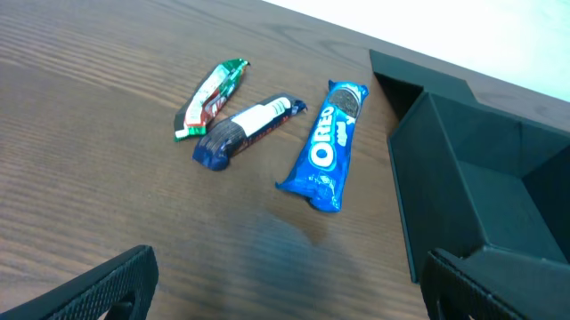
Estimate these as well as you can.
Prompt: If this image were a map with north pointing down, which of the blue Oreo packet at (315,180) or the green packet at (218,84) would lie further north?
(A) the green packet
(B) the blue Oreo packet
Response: (B) the blue Oreo packet

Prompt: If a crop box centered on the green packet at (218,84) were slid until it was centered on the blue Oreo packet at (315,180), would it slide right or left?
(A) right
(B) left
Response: (A) right

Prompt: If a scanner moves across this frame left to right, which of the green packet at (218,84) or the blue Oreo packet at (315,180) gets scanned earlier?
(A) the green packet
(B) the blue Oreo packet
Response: (A) the green packet

